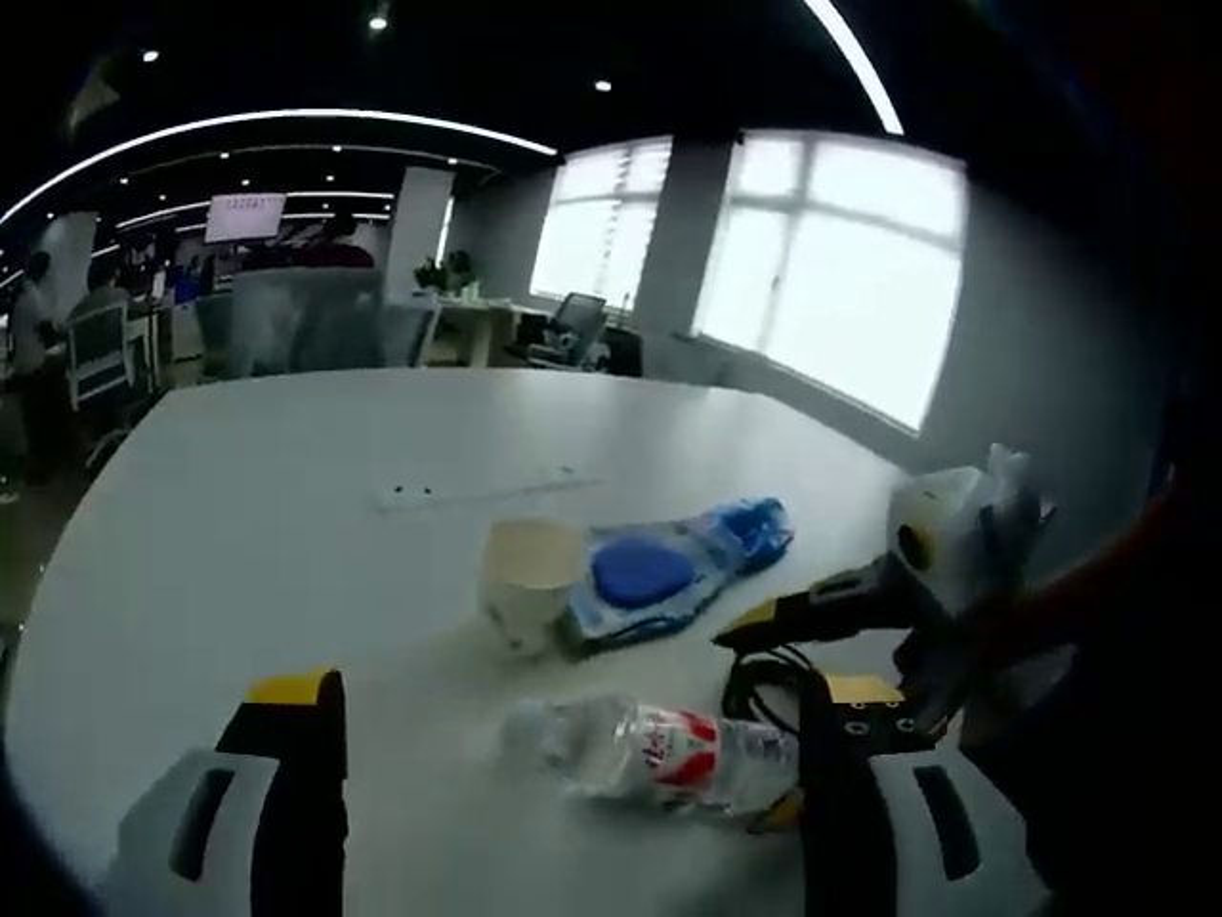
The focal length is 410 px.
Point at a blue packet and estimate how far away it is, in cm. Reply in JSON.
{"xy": [655, 574], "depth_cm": 34.9}
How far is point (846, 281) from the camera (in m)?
1.75
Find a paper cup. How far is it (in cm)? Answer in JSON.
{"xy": [537, 562], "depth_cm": 24.9}
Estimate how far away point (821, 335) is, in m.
1.96
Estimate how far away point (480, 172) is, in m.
4.15
